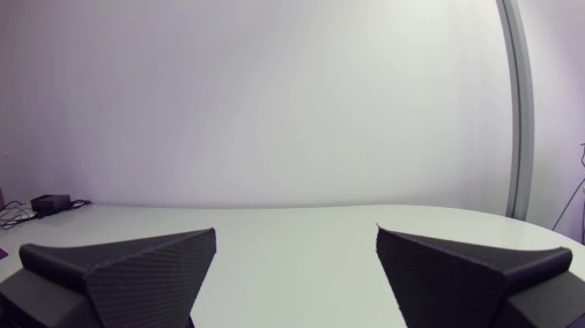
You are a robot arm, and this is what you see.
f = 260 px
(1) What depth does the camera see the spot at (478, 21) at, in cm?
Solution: Approx. 64.5 cm
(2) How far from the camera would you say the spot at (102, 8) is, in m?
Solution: Approx. 0.759 m
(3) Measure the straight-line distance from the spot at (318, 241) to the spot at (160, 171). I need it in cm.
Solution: Approx. 61.5 cm
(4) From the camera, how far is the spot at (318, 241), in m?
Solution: Approx. 0.549 m
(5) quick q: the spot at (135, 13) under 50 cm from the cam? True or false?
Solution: False
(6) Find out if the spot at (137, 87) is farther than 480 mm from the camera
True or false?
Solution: True
